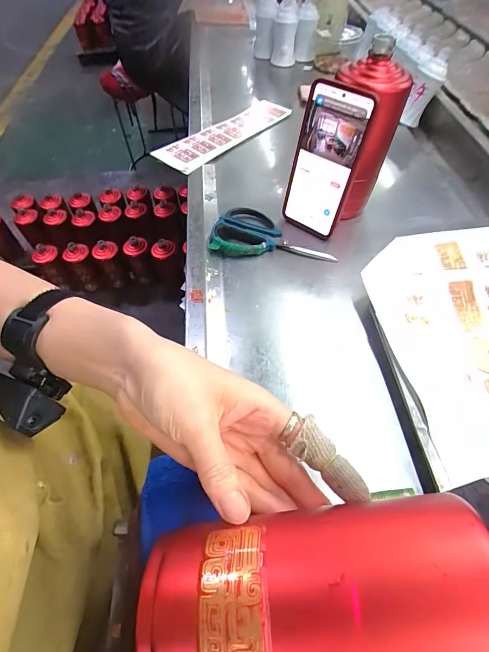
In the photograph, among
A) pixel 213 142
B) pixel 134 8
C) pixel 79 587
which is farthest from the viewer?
pixel 134 8

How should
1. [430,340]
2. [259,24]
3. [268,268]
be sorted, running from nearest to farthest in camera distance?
1. [430,340]
2. [268,268]
3. [259,24]

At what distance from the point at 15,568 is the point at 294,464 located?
0.157 m

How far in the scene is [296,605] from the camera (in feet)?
0.525

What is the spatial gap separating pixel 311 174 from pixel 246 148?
25.6cm

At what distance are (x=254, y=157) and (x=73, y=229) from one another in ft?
2.594

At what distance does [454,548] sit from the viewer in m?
0.162

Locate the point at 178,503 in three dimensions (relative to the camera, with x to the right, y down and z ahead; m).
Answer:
(-0.045, 0.121, 0.235)

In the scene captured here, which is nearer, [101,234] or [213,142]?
[213,142]

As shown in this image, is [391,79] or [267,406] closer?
[267,406]

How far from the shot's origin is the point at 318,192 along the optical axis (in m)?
0.444

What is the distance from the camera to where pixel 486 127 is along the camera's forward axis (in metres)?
0.618

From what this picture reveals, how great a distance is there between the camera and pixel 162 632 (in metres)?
0.164

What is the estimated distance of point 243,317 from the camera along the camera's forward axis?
1.296ft

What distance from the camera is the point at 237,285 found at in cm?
42.6

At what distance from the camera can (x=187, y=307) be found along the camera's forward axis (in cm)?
39.9

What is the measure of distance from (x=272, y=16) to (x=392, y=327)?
2.921 feet

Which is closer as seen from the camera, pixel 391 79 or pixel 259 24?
pixel 391 79

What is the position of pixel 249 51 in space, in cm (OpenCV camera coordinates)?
(1.3, -80.0, 100.9)

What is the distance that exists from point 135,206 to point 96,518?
109.6 cm

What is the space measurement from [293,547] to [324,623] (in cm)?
3.2

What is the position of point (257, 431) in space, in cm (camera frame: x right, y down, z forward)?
(0.8, 6.8, 22.4)

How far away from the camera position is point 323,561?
0.553ft
